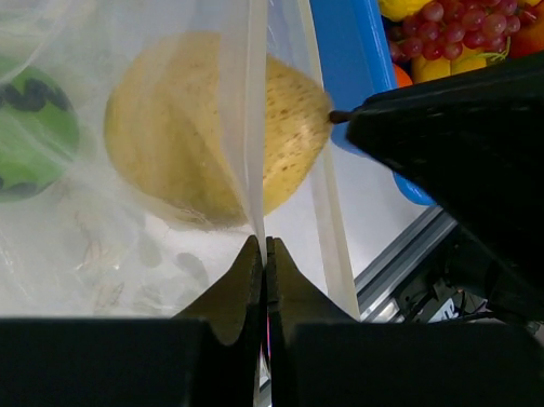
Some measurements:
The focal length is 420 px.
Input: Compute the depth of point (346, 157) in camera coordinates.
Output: 42.4 cm
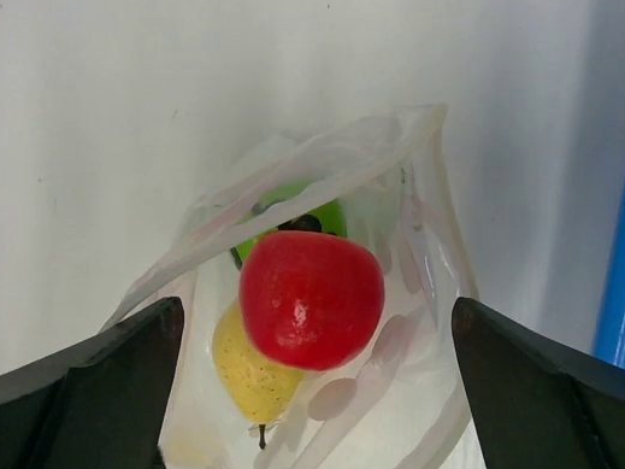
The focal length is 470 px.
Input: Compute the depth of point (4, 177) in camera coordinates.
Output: 47.5 cm
